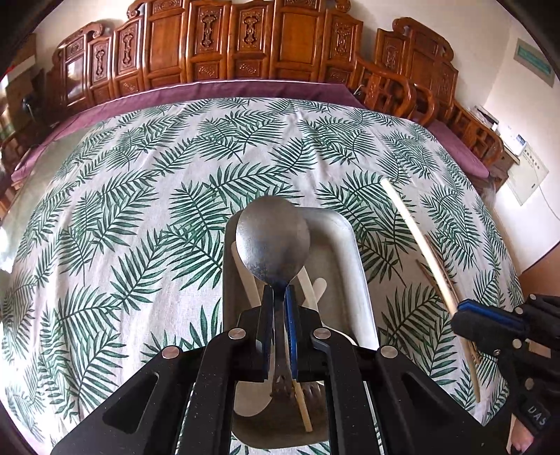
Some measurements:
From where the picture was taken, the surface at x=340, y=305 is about 21.4 cm away.
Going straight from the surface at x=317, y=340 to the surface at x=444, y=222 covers 37.8 cm.
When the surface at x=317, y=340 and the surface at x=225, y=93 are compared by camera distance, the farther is the surface at x=225, y=93.
